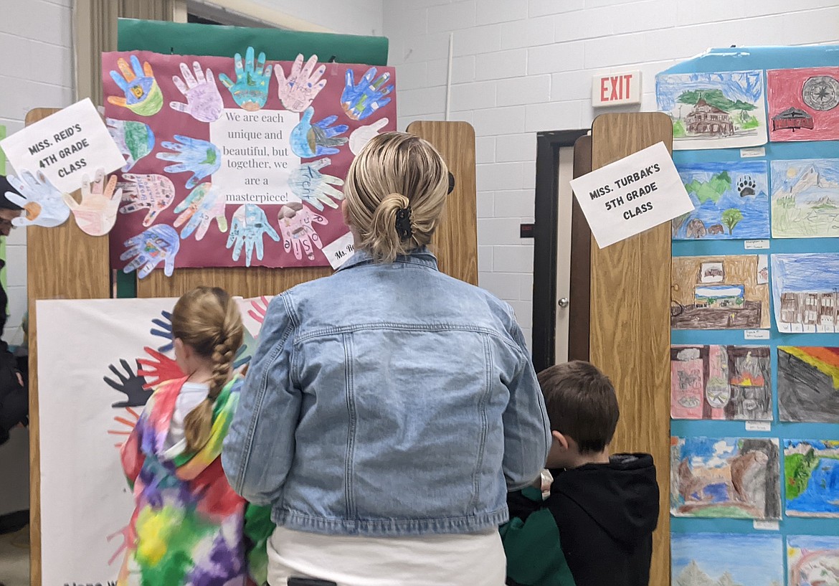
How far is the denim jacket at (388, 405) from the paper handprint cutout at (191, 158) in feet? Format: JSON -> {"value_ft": 3.5}
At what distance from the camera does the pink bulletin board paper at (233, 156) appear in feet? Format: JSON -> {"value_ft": 8.8}
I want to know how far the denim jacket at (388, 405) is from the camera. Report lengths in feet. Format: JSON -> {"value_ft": 6.3}
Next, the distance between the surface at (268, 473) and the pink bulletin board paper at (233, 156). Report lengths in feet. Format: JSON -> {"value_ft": 3.4}
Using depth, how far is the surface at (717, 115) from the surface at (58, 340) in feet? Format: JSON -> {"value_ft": 6.4}
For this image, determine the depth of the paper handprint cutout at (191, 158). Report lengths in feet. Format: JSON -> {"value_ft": 8.7}
